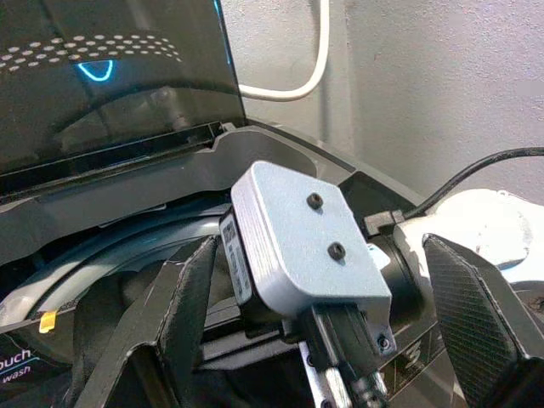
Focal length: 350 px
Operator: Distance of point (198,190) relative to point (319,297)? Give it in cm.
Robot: approx 45.0 cm
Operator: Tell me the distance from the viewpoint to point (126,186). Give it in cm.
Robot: Somewhere near 47.6 cm.
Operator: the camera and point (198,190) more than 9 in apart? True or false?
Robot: True
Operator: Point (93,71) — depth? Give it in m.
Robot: Its depth is about 0.445 m.
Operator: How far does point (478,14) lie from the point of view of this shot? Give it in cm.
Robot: It's 53.9 cm away.
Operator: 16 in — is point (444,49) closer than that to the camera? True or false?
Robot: False
